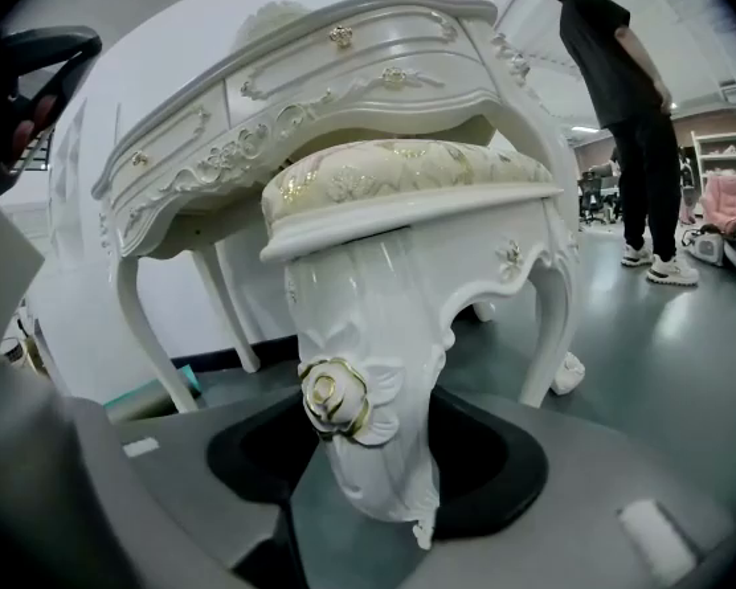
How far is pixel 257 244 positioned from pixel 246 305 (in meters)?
0.260

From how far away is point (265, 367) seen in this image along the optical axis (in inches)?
30.48

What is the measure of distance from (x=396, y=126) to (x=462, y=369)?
525 millimetres

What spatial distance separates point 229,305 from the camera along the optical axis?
0.681 metres

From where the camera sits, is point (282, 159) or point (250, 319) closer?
point (282, 159)

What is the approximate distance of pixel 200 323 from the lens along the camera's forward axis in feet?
2.579

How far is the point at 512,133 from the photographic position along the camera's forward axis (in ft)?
0.651

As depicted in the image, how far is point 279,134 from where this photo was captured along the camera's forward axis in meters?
0.209

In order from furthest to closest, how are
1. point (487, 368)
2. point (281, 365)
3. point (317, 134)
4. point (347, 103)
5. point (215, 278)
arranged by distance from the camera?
1. point (281, 365)
2. point (215, 278)
3. point (487, 368)
4. point (317, 134)
5. point (347, 103)

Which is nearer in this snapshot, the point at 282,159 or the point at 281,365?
the point at 282,159

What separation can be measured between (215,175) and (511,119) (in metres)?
0.437

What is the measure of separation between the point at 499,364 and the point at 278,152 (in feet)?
2.041

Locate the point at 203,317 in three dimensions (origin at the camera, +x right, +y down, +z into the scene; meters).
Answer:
(-0.757, 0.111, 0.774)

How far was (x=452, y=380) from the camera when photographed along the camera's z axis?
44.6 centimetres

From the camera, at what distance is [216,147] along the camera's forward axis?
0.706ft

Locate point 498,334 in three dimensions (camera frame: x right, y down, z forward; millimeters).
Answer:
(400, 126, 546)

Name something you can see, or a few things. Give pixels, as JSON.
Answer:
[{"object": "white carved stool", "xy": [401, 168]}, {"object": "white dressing table", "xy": [334, 69]}]

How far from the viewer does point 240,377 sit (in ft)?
2.373
